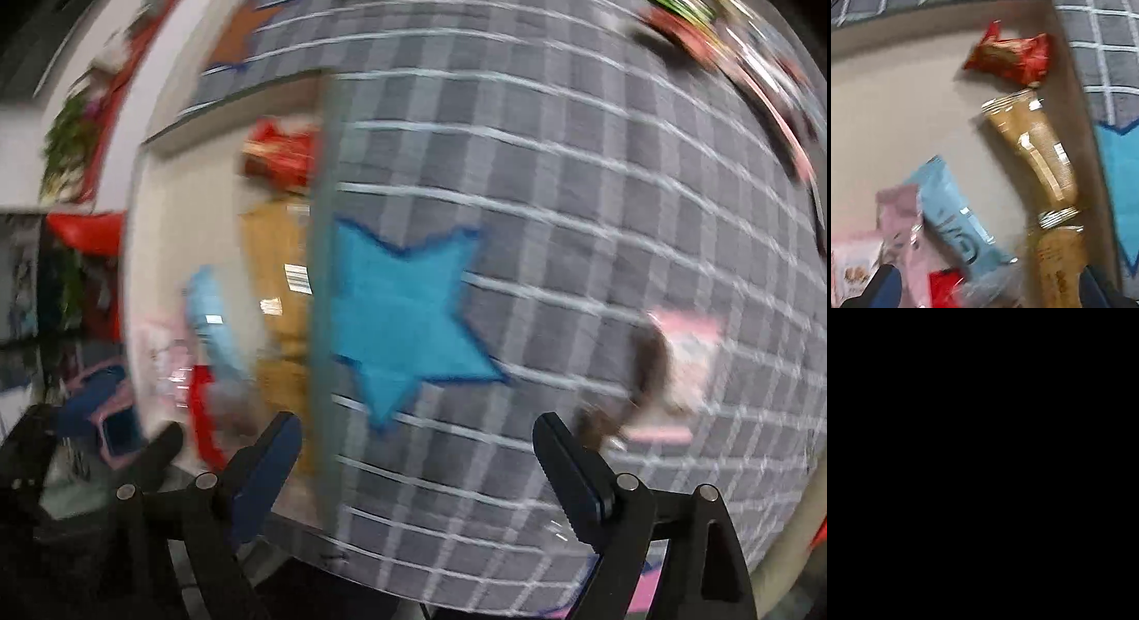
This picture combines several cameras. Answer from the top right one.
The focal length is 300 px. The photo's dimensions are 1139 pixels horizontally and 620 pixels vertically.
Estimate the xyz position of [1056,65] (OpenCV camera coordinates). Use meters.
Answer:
(0.054, -0.069, 0.222)

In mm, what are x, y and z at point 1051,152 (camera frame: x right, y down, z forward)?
(46, -2, 203)

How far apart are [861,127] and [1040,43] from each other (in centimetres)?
15.2

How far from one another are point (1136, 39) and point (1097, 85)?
74 mm

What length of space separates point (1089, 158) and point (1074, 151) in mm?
15

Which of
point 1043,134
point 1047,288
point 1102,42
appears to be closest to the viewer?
point 1047,288

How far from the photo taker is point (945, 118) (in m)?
0.224

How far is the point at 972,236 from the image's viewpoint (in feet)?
0.615

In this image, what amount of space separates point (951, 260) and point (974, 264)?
0.016 metres

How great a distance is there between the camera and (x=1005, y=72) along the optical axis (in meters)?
0.225

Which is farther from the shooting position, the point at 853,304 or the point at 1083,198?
the point at 1083,198

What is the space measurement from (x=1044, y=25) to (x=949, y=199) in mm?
159

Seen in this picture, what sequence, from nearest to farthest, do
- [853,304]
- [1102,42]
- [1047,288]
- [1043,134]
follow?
[853,304] < [1047,288] < [1043,134] < [1102,42]

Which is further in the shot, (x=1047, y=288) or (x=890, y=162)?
(x=890, y=162)

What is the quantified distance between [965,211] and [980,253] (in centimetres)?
2.9

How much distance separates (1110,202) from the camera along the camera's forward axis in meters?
0.179

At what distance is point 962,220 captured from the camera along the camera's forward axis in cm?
19.0

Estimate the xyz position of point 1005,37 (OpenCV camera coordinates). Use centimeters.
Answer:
(1.7, -9.9, 24.2)

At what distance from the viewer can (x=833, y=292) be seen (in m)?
0.176

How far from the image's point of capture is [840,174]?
216mm

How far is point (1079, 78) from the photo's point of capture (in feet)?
0.654

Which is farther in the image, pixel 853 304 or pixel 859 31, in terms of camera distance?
pixel 859 31

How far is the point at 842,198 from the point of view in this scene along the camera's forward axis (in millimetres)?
211
